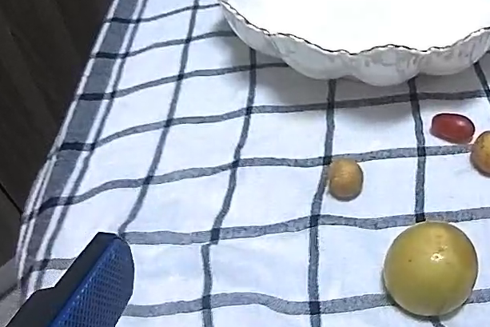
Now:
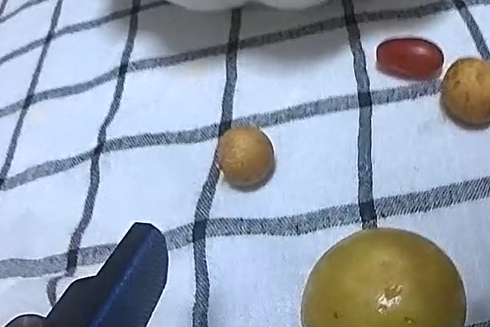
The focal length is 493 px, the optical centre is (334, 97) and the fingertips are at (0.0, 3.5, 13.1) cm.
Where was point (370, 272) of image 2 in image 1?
[429, 238]
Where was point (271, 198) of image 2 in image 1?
[359, 206]
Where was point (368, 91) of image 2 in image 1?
[424, 146]
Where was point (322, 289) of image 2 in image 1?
[399, 250]
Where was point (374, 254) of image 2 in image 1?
[431, 231]
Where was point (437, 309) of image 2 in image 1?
[465, 265]
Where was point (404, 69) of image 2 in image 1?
[448, 134]
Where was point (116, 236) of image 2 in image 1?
[250, 221]
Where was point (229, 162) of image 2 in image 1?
[338, 180]
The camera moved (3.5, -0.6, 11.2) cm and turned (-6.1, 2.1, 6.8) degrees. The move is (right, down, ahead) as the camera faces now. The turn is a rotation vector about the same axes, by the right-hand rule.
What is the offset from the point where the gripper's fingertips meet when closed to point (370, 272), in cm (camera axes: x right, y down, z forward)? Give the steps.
Same point in image 1: (429, 238)
Lens distortion: small
Without the rotation = (429, 238) rotated by (6.1, -2.1, -6.8) degrees = (421, 171)
Disparity in y = 171 - 272 = -101 px
Pixels from centre = 171 - 97 = 74 px
Depth = (focal length * move down - pixels from centre * move ahead) / disparity = (493 * (-0.6) - 74 * 11.2) / (-101) = (-295.8 - 828.8) / (-101) = -1124.6 / (-101) = 11.1 cm
Right of the camera: about 0.9 cm
Down from the camera: about 4.1 cm
Offset = (right, down, depth) - fingertips = (0.9, 4.1, 11.1) - (0.0, 3.5, 13.1) = (0.9, 0.6, -2.0) cm
Between the fingers? yes
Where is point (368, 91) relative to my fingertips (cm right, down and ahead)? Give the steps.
Same point in image 1: (424, 146)
Lens distortion: too large to triangulate
Estimated depth: about 21.5 cm
Right of the camera = (x - centre x) * depth / focal length = (368 - 334) * 21.5 / 493 = 1.5 cm
Down from the camera = (y - centre y) * depth / focal length = (91 - 97) * 21.5 / 493 = -0.3 cm
Offset = (right, down, depth) - fingertips = (1.5, -0.3, 21.5) - (0.0, 3.5, 13.1) = (1.5, -3.8, 8.4) cm
Between the fingers? no
